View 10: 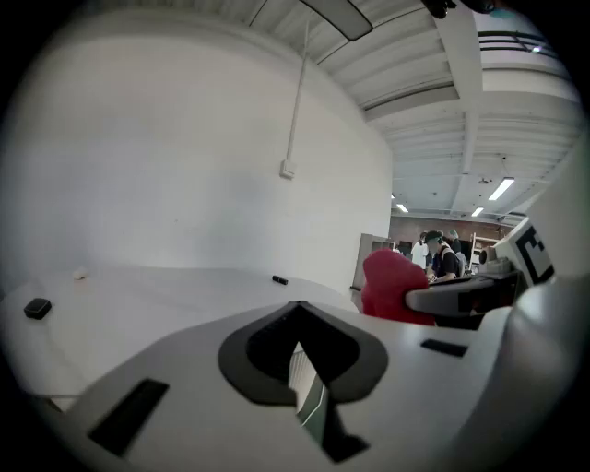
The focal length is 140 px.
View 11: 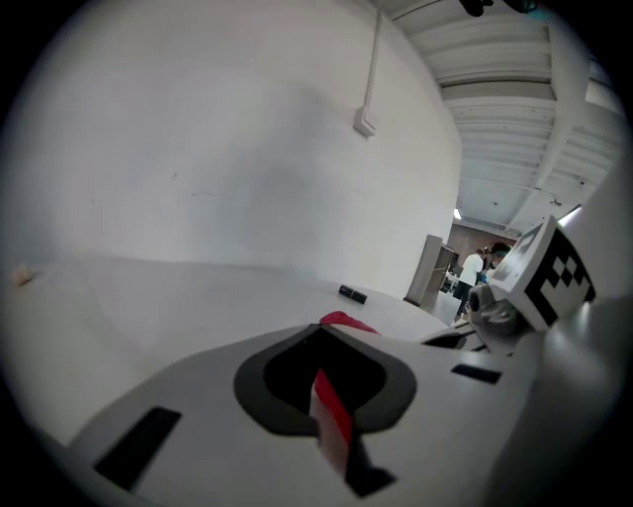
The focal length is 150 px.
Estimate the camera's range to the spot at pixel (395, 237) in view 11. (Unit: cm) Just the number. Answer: 76.1
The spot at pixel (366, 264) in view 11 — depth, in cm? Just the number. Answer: 68.8
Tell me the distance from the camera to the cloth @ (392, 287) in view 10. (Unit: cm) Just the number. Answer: 14.7
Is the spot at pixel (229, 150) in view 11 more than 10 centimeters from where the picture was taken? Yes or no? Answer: yes
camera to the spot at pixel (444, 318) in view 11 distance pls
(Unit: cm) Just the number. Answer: 94.0
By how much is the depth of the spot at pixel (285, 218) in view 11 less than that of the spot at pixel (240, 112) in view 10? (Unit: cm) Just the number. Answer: 13.0
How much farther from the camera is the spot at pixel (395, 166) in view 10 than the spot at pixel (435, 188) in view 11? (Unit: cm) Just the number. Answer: 128.7
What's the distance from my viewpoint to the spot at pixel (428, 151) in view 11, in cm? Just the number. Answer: 74.2
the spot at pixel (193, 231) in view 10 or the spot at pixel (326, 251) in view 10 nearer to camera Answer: spot at pixel (193, 231) in view 10
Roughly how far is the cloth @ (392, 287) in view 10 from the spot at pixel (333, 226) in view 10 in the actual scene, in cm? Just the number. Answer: 93.9
